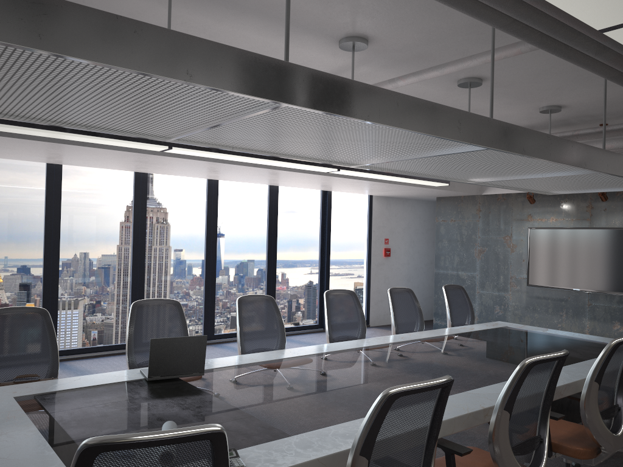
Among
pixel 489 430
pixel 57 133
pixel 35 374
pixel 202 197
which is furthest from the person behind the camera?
pixel 202 197

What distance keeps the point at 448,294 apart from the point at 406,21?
3433mm

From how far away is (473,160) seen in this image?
13.6 feet

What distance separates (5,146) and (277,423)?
175 inches

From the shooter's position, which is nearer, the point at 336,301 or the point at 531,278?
the point at 336,301

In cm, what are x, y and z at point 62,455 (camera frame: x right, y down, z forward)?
(-104, 93, 227)

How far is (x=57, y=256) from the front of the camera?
7038 mm

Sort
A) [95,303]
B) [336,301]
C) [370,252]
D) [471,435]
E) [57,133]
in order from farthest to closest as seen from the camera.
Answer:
[370,252], [95,303], [336,301], [471,435], [57,133]

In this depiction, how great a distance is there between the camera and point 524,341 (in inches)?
205

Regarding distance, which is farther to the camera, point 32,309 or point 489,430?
point 32,309

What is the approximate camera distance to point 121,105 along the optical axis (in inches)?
105

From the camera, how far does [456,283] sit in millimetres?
9934

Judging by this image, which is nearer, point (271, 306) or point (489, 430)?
point (489, 430)

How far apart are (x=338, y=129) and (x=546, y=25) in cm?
119

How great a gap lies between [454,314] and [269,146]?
12.0 feet

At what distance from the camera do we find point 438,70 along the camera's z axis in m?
4.60

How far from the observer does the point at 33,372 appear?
3.57 metres

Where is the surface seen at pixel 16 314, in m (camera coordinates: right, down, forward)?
(-1.98, 0.54, 3.62)

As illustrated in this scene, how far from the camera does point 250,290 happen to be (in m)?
8.90

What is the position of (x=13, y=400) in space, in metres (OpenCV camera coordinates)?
(-1.64, 0.92, 2.96)

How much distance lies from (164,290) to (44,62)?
625 cm

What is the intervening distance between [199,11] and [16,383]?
286cm

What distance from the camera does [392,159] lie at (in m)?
4.13
